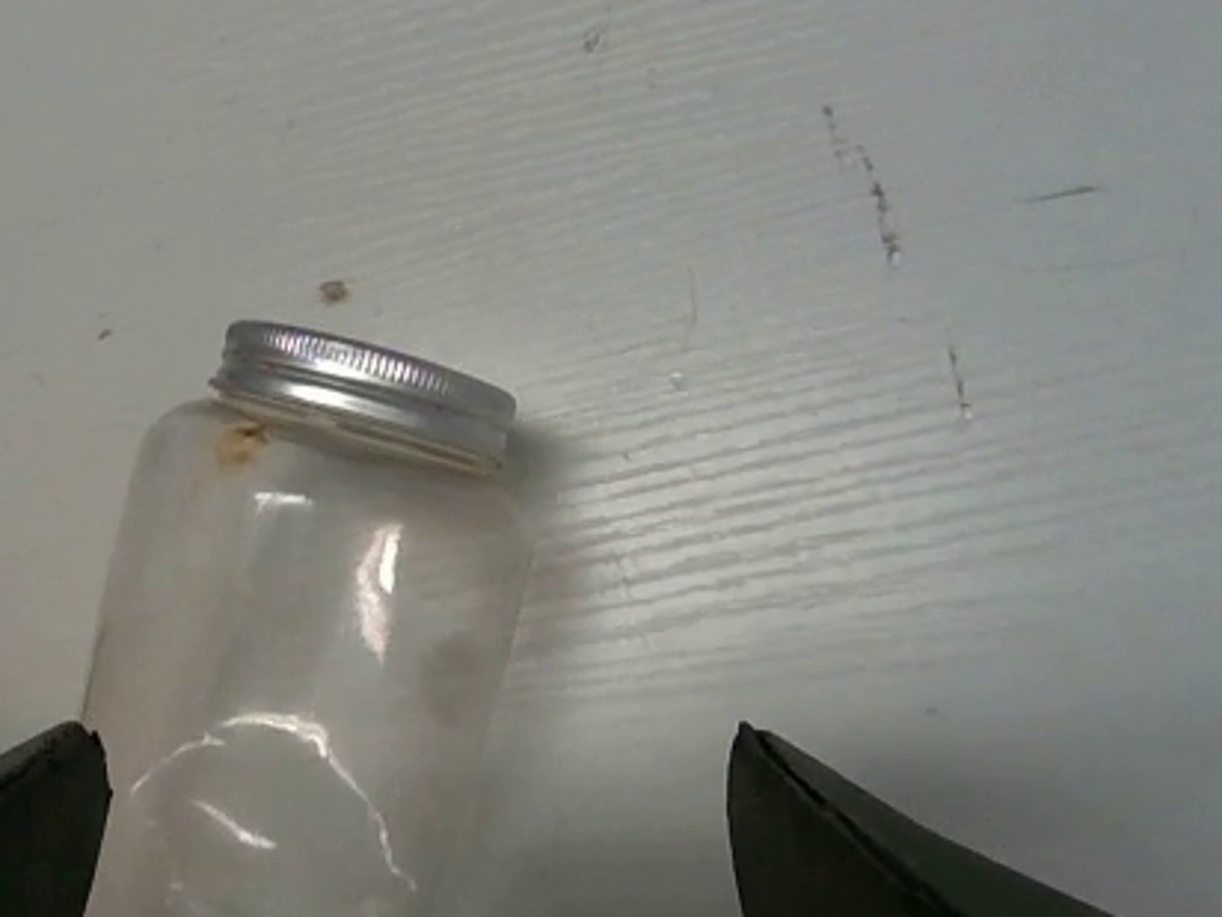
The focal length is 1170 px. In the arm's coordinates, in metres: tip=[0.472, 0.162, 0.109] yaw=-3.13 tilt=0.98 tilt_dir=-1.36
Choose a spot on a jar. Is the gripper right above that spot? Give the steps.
Jar: pixel (292, 704)
Spot straight below the gripper: (556, 741)
Offset right in the image ≈ -0.053 m
Offset up in the image ≈ 0.007 m
Image right, in the arm's axes = (cos(yaw), sin(yaw)) = (cos(-3.13), sin(-3.13)) = (-1.000, -0.012)
Image up, in the arm's axes = (-sin(yaw), cos(yaw)) = (0.012, -1.000)
Move = offset right * image right + offset up * image up = -0.053 * (-1.000, -0.012) + 0.007 * (0.012, -1.000) = (0.053, -0.006) m
Target = tip + move = (0.472, 0.162) + (0.053, -0.006) = (0.525, 0.156) m
Distance to move = sqrt(0.053^2 + (-0.006)^2) = 0.053 m
Lined up (within 0.02 m)? 0.053 >= 0.02, so no
